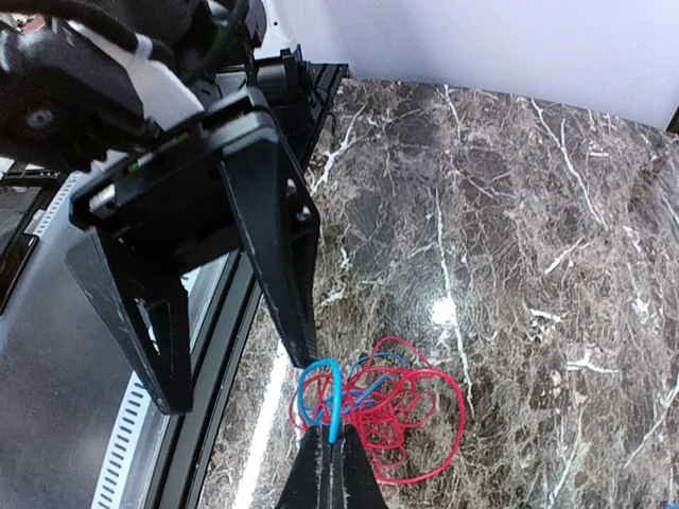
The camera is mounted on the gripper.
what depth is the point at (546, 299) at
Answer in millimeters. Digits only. 353
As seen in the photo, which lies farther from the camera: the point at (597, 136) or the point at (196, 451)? point at (597, 136)
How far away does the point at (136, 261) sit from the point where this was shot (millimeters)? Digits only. 139
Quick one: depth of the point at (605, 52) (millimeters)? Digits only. 454
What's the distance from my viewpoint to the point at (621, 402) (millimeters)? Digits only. 277
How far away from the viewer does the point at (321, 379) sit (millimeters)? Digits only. 334
